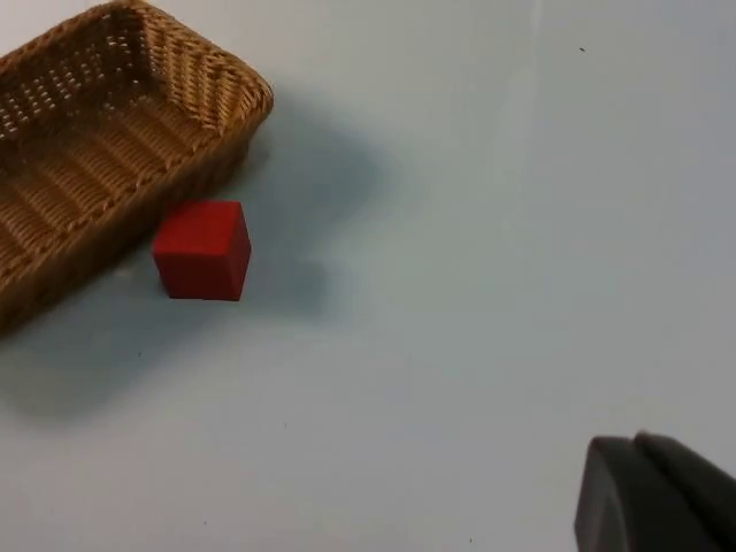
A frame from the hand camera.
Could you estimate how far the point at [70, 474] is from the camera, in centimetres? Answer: Around 41.4 centimetres.
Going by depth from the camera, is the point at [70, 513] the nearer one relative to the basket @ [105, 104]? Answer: yes
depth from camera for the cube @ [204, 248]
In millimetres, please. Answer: The depth is 452 millimetres.
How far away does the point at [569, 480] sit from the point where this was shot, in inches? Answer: The camera is 15.8 inches from the point at [569, 480].
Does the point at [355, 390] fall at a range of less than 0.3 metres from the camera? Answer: no
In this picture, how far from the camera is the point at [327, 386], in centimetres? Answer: Estimated at 44.5 centimetres.
